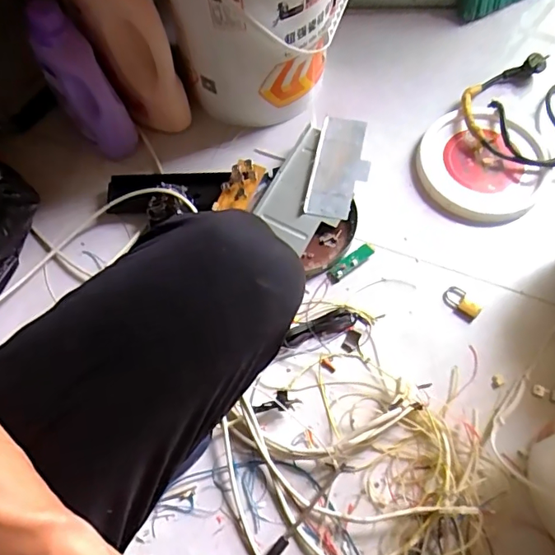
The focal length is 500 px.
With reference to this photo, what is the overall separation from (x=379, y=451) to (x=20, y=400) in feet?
1.680

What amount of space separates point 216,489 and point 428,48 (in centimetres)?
95.9

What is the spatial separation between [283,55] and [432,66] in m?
0.444

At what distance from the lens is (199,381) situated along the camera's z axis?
353mm

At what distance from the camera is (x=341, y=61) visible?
102.6cm

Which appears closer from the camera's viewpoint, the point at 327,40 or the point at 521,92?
the point at 327,40

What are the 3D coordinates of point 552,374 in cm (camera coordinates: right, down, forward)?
(40.3, 14.2, 73.4)

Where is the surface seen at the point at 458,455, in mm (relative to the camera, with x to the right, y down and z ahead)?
(249, 245, 689)

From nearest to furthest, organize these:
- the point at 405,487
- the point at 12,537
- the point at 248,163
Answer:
the point at 12,537
the point at 405,487
the point at 248,163

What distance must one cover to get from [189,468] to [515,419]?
46.4 centimetres

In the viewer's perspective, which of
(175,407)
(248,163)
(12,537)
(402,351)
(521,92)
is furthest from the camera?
(521,92)

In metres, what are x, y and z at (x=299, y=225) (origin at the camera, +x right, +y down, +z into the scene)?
(0.036, -0.087, 0.832)

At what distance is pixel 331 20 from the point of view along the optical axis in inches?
31.21

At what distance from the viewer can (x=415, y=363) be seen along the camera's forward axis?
74.2 centimetres

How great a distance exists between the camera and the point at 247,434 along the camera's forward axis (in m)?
0.709

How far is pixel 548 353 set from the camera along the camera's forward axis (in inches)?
29.32

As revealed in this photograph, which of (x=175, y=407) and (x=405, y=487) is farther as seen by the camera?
(x=405, y=487)

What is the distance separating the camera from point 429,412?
0.697 m

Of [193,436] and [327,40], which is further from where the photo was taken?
[327,40]

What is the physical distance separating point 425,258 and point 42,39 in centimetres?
67.7

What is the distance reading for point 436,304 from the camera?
2.594 feet

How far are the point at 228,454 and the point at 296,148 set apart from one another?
515mm

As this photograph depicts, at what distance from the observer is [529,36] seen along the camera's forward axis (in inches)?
61.13
